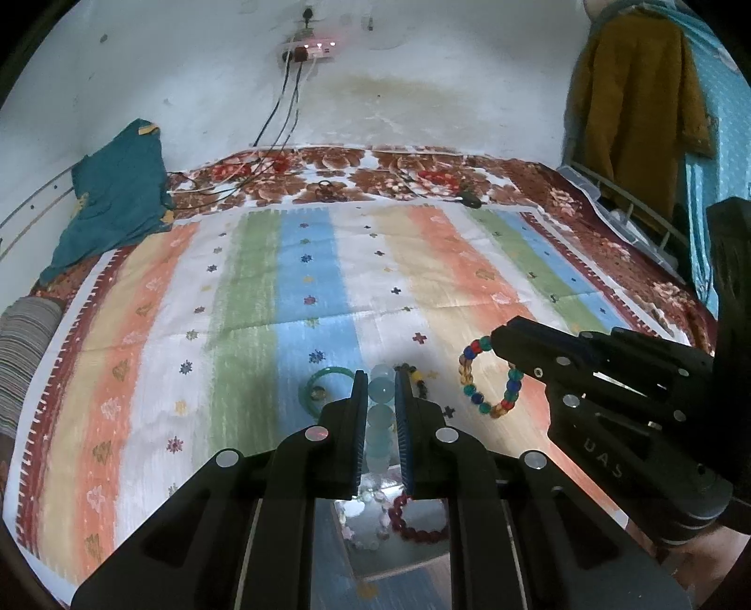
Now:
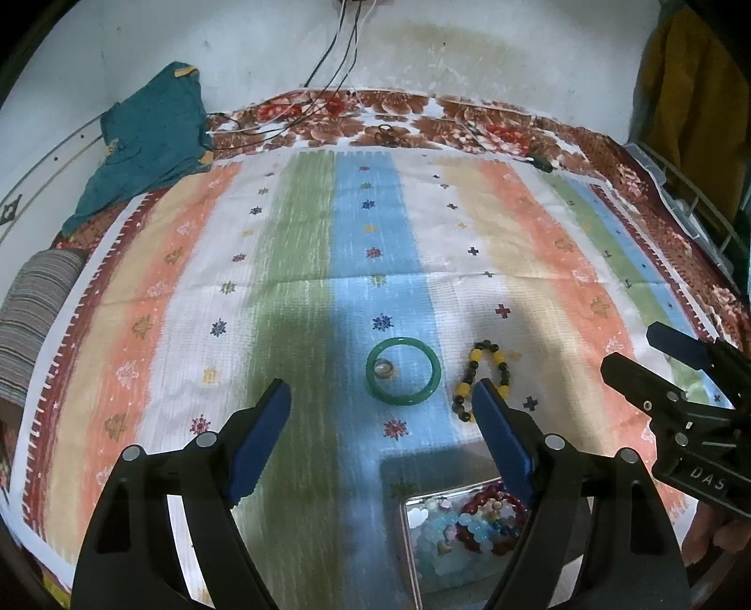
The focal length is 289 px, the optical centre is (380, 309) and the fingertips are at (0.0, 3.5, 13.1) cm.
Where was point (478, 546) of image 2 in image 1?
[411, 533]
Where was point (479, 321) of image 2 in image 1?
[399, 348]
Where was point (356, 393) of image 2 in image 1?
[297, 414]
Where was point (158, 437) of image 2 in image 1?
[141, 458]
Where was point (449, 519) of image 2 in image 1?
[383, 509]
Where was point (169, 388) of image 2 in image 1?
[147, 419]
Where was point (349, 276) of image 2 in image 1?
[289, 321]
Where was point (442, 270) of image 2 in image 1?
[367, 309]
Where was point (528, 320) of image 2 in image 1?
[445, 344]
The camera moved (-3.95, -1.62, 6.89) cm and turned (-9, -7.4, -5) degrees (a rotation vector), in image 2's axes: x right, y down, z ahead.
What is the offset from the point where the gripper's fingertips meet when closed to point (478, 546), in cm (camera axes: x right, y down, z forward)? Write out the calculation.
Same point in image 1: (411, 533)
Lens distortion: too large to triangulate
Depth ≈ 17.2 cm
Right of the camera ≈ 8.2 cm
Down from the camera ≈ 20.0 cm
Offset = (right, down, depth) - fingertips = (8.2, 20.0, 17.2) - (0.0, 3.5, 13.1) = (8.2, 16.5, 4.1) cm
If I closed now, would that point be between the fingertips? no
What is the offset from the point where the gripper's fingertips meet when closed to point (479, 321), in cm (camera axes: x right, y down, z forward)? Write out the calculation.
Same point in image 1: (399, 348)
Lens distortion: too large to triangulate
Depth ≈ 31.6 cm
Right of the camera ≈ 11.3 cm
Down from the camera ≈ 1.3 cm
Offset = (right, down, depth) - fingertips = (11.3, 1.3, 31.6) - (0.0, 3.5, 13.1) = (11.3, -2.2, 18.5) cm
If I closed now, would that point be between the fingertips? no
